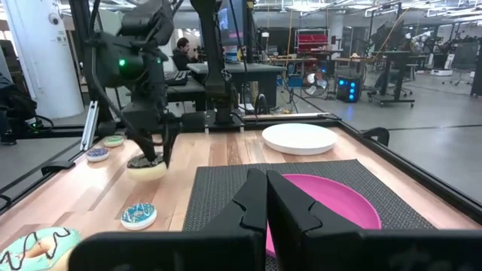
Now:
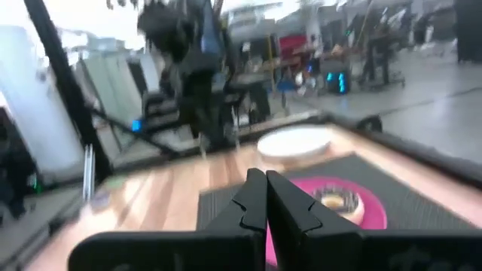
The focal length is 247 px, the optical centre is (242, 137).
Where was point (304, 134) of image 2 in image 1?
[310, 132]
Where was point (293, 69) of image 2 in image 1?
[306, 68]
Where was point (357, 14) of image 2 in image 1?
[383, 25]
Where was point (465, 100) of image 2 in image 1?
[468, 133]
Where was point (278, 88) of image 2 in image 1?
[288, 83]
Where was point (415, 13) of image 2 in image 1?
[440, 37]
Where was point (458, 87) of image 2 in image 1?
[465, 119]
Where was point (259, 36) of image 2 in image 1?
[280, 26]
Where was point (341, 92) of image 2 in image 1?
[350, 99]
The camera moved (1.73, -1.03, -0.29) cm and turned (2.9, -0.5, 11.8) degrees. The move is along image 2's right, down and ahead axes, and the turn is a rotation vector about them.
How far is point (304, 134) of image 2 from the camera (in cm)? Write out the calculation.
Same point in image 1: (310, 132)
Lens distortion: small
Corrected for the turn = (310, 132) rotated by (-2.9, 0.5, -11.8) degrees = (311, 130)
Disparity in x = 311 - 304 = 7 px, too small to triangulate
Depth ≈ 68.0 cm
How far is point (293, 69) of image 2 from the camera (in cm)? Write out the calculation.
Same point in image 1: (306, 68)
Lens distortion: small
Corrected for the turn = (306, 68) rotated by (-2.9, 0.5, -11.8) degrees = (293, 69)
Disparity in x = 293 - 293 = 0 px, too small to triangulate
Depth ≈ 369.7 cm
